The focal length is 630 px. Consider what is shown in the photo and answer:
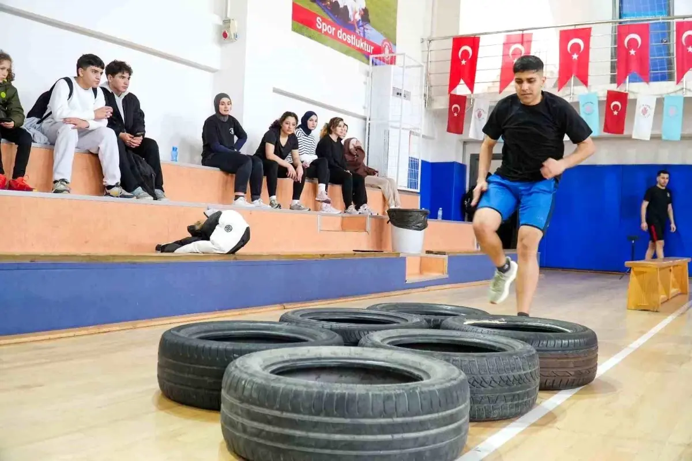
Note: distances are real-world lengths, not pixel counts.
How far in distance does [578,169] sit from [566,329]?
840cm

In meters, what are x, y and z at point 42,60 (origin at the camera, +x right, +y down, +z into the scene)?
(-2.36, -1.32, 4.88)

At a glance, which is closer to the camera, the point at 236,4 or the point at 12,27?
the point at 12,27

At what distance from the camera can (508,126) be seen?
294 centimetres

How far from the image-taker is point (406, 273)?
19.6 ft

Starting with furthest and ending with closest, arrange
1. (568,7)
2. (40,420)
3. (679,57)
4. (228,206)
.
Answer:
(568,7) > (679,57) > (228,206) > (40,420)

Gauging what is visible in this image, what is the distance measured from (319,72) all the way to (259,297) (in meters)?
4.40

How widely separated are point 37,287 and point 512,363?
2061 mm

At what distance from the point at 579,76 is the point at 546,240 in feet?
10.0

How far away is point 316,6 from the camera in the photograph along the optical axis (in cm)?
743

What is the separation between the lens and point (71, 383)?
1.93m

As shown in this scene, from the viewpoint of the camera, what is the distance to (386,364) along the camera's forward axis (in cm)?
159

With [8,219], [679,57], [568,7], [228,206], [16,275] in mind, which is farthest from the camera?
[568,7]

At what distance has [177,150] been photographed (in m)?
6.07

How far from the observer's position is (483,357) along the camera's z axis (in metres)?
1.74

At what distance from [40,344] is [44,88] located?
9.78 feet

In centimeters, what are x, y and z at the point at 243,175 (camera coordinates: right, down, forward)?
(-84, -46, 518)

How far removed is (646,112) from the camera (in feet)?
27.5

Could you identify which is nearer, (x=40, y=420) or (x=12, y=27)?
(x=40, y=420)

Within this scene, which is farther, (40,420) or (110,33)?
(110,33)

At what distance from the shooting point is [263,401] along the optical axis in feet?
4.14

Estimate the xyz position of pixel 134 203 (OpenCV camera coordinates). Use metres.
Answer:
(-1.31, -0.17, 3.89)

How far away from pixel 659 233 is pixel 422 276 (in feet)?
15.0
